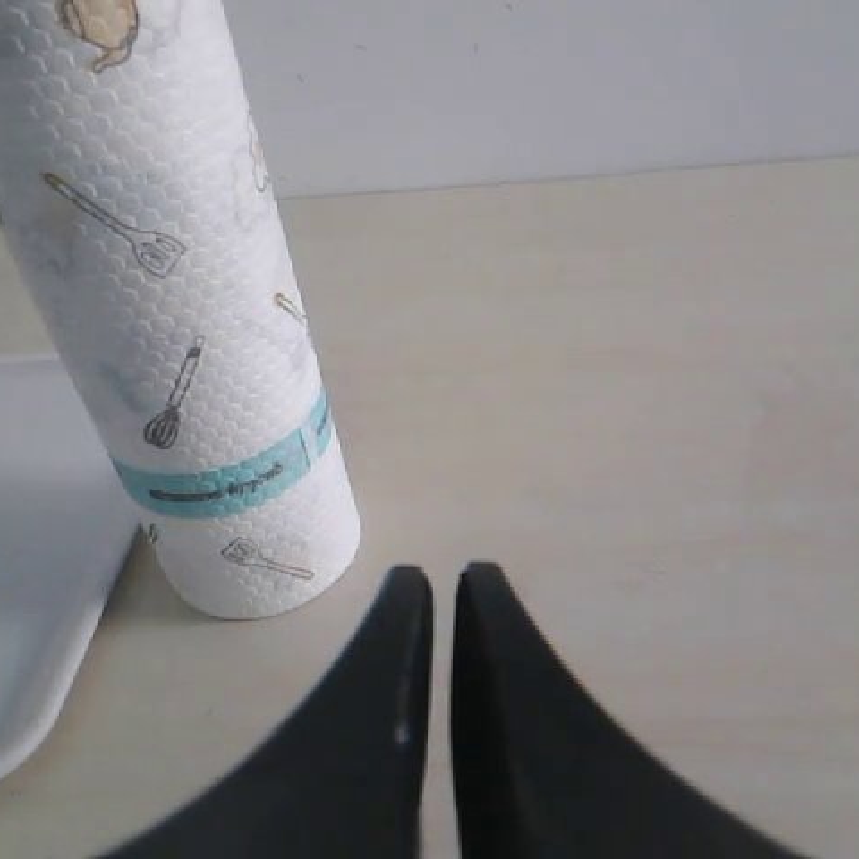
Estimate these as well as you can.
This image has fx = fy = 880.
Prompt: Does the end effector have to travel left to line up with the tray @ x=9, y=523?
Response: yep

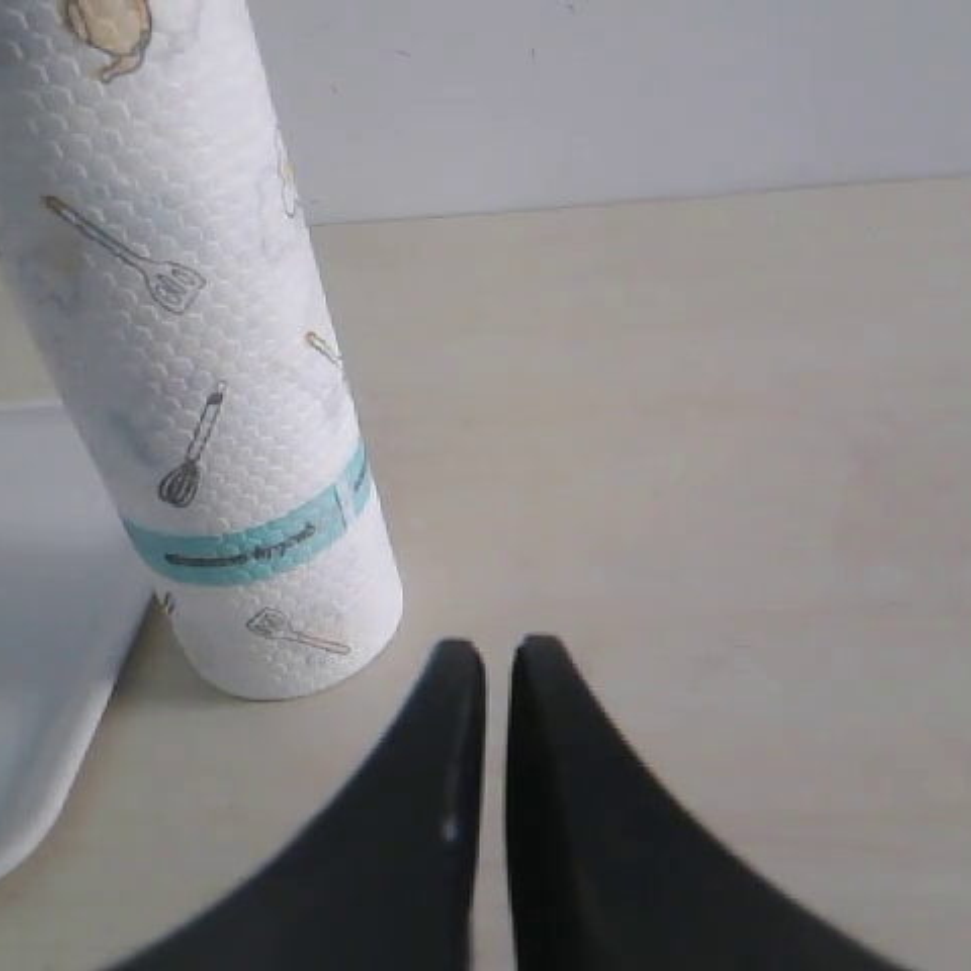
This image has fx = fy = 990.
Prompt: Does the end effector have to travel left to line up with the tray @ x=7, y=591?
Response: yep

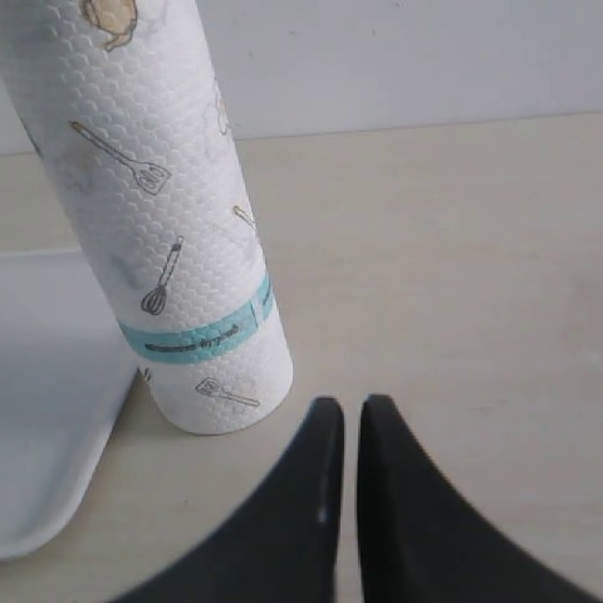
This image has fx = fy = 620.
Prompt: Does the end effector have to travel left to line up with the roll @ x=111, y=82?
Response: yep

